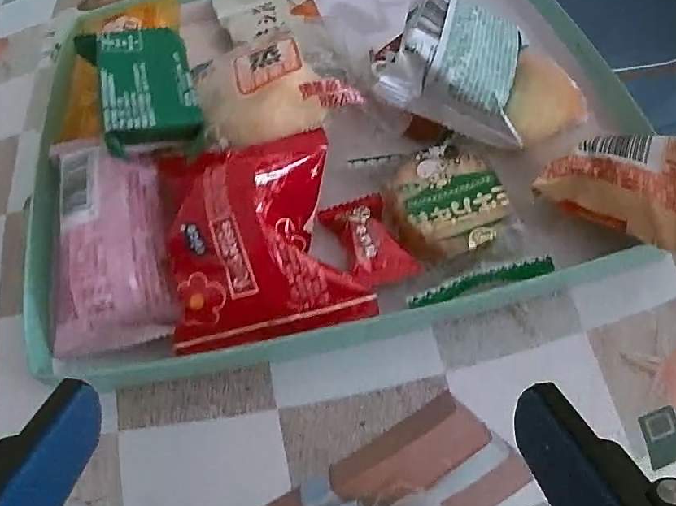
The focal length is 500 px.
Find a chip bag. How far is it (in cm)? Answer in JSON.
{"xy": [246, 278], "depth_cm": 16.7}
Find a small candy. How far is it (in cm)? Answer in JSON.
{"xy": [377, 260], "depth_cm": 19.2}
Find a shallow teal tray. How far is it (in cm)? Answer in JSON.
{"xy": [102, 374], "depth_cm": 16.8}
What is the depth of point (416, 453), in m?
0.170
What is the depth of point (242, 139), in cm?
20.2
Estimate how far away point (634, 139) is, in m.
0.166
